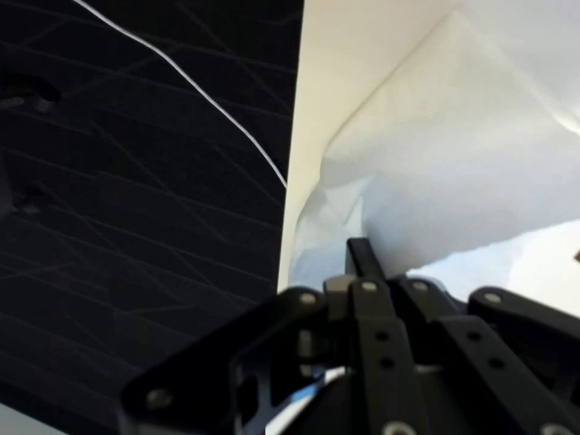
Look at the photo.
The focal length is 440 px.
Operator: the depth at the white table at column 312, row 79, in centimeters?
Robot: 22
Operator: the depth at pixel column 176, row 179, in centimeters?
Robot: 117
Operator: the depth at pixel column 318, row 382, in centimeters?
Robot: 12
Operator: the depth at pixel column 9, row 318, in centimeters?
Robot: 177
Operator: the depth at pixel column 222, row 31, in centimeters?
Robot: 95
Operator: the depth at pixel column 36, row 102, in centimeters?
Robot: 115
